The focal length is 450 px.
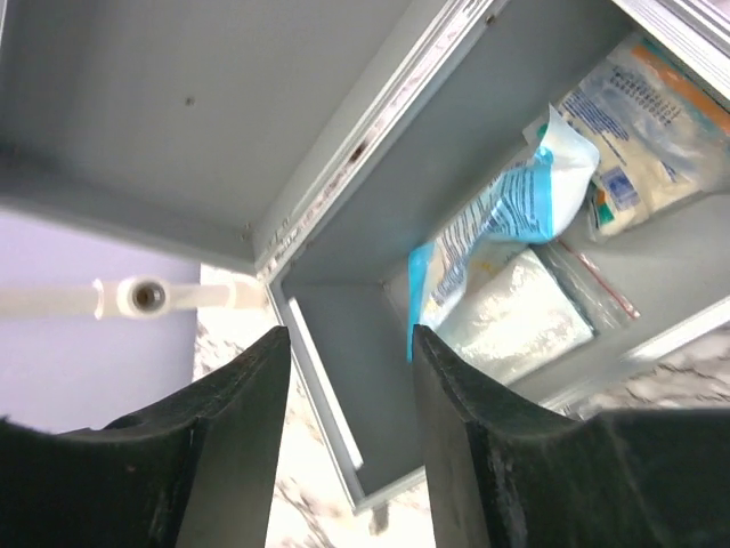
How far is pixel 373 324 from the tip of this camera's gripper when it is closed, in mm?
198

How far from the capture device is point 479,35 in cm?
20.5

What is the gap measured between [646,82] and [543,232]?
0.103m

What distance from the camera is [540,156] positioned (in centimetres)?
25.8

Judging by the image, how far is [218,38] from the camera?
21.5 cm

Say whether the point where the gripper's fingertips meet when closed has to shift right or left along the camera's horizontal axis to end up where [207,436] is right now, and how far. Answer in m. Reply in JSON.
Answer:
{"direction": "left", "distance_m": 0.020}

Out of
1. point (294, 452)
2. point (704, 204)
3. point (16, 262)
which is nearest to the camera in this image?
point (704, 204)

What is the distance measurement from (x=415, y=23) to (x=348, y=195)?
0.313 feet

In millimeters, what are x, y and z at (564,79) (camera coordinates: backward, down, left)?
(-255, -113, -113)

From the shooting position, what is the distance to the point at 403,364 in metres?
0.338

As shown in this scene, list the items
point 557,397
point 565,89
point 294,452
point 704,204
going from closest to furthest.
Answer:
point 557,397
point 704,204
point 565,89
point 294,452

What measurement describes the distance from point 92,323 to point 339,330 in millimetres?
453

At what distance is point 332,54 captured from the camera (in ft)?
0.780

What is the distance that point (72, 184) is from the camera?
250mm

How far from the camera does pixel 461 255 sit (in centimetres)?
26.4

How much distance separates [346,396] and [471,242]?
0.120 m

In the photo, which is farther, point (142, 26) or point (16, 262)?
point (16, 262)

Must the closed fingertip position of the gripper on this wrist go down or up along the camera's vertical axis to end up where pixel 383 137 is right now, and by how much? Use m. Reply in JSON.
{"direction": "up", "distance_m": 0.093}

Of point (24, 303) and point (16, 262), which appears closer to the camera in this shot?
point (24, 303)

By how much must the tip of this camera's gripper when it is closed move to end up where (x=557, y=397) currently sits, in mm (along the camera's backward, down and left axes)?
(-16, 25, -76)

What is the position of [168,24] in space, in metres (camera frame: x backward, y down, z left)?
(-0.202, -0.115, 0.091)

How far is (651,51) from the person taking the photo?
0.769 ft

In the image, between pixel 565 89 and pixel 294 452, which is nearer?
pixel 565 89

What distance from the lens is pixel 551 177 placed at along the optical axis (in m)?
0.230

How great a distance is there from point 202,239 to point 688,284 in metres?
0.286

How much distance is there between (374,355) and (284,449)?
0.757 feet

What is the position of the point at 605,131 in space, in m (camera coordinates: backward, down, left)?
(-0.244, -0.079, -0.130)
